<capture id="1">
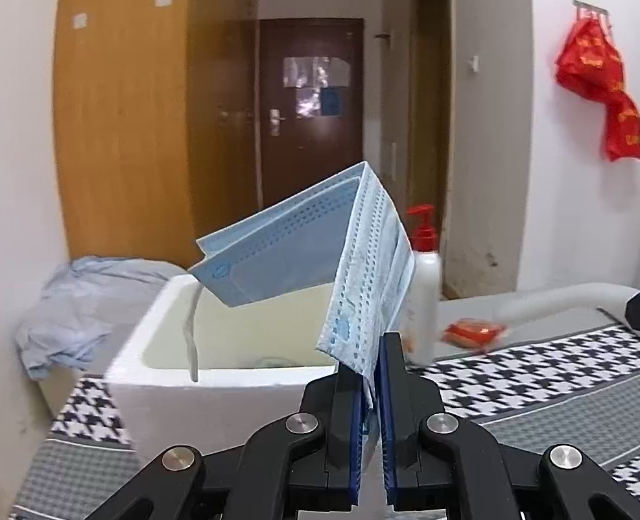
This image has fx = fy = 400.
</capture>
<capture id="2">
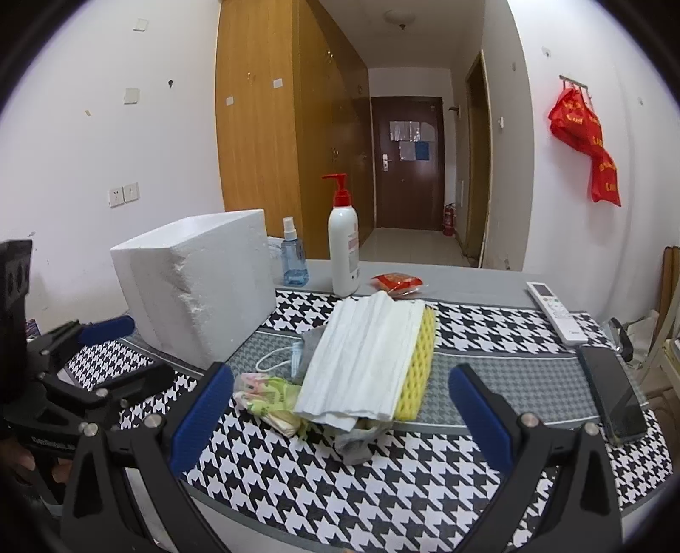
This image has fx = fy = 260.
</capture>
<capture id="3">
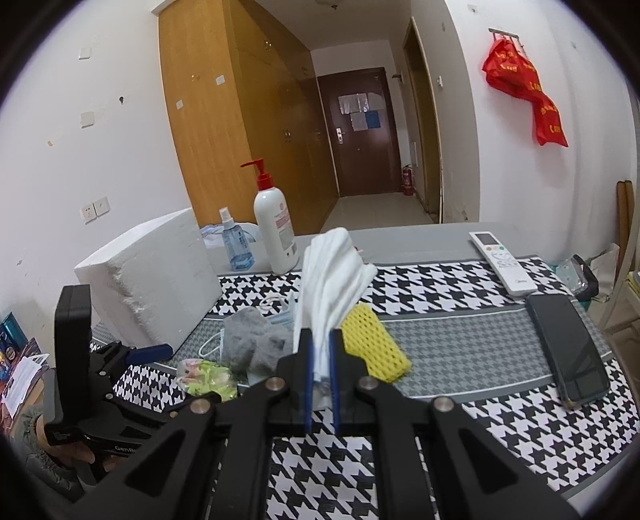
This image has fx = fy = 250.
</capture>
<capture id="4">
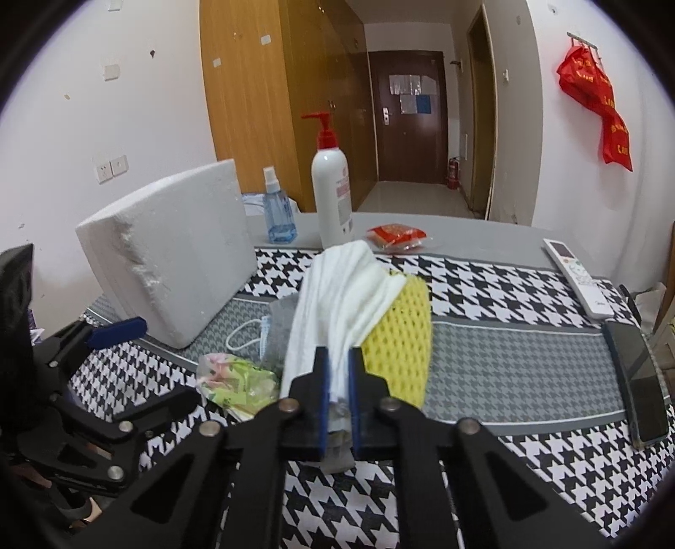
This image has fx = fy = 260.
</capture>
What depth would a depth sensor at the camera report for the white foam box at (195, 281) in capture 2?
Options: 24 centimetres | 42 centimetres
24 centimetres
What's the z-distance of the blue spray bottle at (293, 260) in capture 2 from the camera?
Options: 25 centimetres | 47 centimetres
47 centimetres
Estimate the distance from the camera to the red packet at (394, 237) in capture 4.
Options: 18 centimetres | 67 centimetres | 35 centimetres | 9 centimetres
35 centimetres
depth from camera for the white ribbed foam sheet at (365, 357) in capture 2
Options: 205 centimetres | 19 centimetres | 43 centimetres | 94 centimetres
19 centimetres
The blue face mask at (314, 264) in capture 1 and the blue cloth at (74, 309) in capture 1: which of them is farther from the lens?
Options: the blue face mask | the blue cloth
the blue cloth
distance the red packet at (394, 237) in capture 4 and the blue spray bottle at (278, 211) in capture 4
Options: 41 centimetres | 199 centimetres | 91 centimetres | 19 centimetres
19 centimetres
